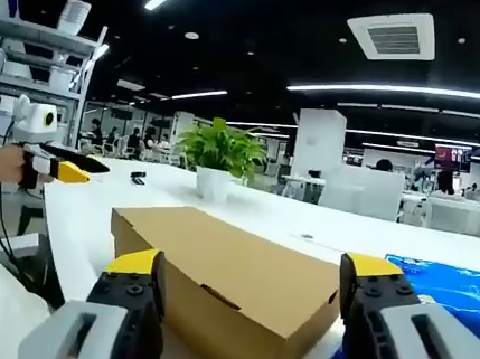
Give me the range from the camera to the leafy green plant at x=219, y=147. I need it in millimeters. ~903 mm
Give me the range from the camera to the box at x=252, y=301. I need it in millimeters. ~150 mm
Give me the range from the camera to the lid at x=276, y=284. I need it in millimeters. ~182 mm
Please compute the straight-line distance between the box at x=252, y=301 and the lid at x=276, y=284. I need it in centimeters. ~4.0 cm
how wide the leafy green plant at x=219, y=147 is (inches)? ~6.8 in
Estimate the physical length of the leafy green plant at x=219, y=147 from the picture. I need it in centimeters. ~37.3 cm
